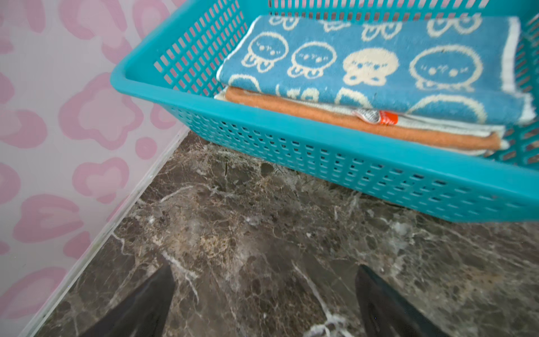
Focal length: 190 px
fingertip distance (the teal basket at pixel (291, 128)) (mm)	73
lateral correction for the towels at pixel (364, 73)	right
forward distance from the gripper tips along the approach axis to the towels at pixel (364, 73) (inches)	6
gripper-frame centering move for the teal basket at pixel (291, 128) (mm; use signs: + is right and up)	17, 60
